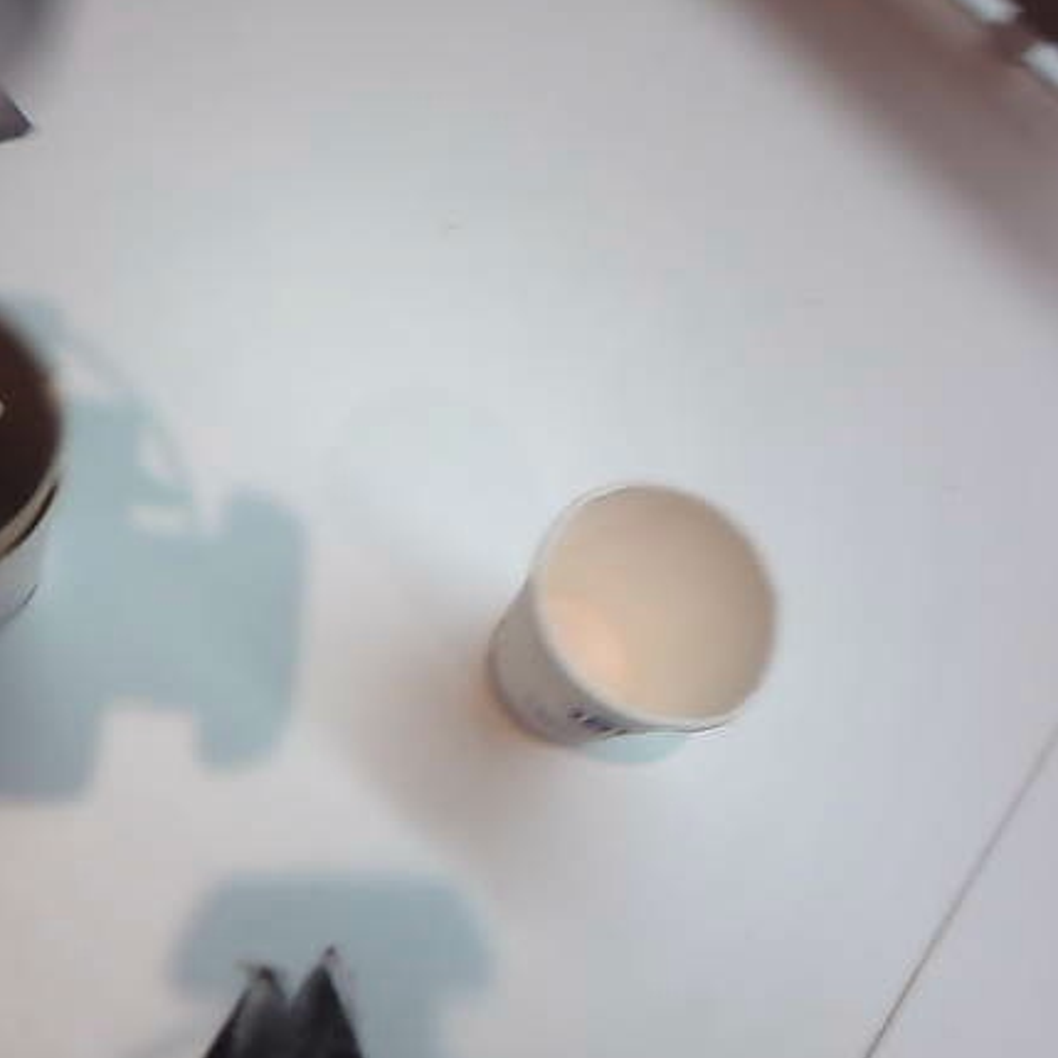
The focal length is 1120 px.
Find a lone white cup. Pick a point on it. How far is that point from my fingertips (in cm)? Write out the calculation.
Where the fingertips would meet: pixel (298, 978), depth: about 9.6 cm
Lone white cup: pixel (637, 622), depth: about 38.4 cm
Forward = object depth - fingertip depth = 38.4 - 9.6 = 28.8 cm
Right of the fingertips: about 8.9 cm
Down from the fingertips: about -0.9 cm
Total distance = sqrt(forward^2 + right^2 + down^2) = sqrt(28.8^2 + 8.9^2 + (-0.9)^2) = 30.2 cm
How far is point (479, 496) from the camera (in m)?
0.41
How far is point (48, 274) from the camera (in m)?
0.40
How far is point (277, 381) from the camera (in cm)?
40.5
